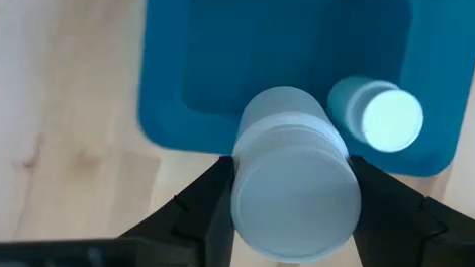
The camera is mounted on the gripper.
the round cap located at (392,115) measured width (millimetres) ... 35
